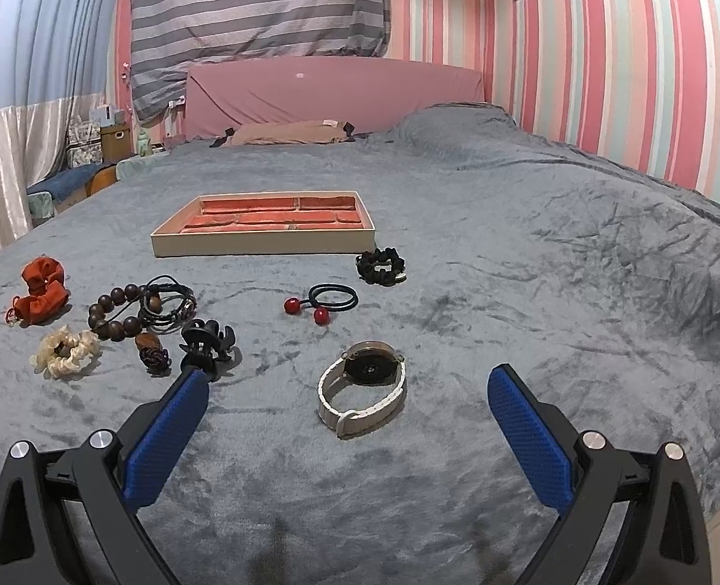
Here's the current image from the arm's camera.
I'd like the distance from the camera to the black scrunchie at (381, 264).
45.1 centimetres
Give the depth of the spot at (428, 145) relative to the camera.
136.0 centimetres
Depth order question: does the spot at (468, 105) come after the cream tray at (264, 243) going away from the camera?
yes
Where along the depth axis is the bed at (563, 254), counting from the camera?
46.9 centimetres
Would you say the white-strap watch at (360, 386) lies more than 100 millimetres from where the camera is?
yes
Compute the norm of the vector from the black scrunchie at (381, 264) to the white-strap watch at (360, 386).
21.9 centimetres
